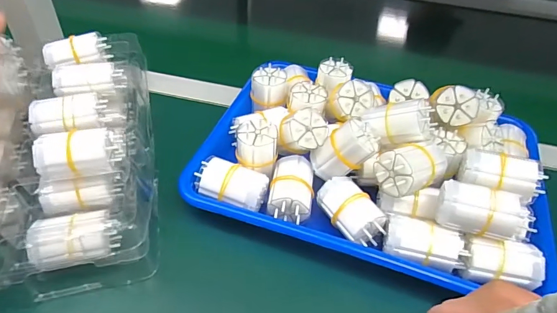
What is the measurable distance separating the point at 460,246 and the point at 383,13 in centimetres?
170.0

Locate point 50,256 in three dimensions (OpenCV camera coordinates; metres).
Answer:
(-0.177, 0.078, 0.312)

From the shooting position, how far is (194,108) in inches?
19.98

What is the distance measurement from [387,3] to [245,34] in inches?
28.00

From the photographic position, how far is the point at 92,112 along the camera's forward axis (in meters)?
0.364

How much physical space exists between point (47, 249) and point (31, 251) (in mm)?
11

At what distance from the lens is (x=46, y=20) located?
49.4 cm

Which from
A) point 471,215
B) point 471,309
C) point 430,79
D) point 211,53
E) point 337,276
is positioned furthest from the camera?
point 430,79

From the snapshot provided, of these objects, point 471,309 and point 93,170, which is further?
point 93,170

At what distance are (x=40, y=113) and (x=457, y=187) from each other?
0.367 meters

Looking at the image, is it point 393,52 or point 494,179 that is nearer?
point 494,179

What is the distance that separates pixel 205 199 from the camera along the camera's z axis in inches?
14.28

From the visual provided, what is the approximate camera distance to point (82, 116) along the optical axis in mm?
360

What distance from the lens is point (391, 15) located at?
1.822 m

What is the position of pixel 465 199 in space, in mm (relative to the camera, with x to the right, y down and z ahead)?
(148, 34, 317)

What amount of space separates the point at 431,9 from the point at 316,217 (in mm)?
1629

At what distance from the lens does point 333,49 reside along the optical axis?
1.896 meters

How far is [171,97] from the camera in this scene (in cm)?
50.5

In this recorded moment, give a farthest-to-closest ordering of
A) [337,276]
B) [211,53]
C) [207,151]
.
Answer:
[211,53]
[207,151]
[337,276]

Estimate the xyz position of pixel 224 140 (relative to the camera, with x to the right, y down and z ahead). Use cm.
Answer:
(-5.7, -1.7, 41.6)

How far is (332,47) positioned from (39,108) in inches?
64.90

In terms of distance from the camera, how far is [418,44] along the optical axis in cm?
181.5

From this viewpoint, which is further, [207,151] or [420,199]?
[207,151]
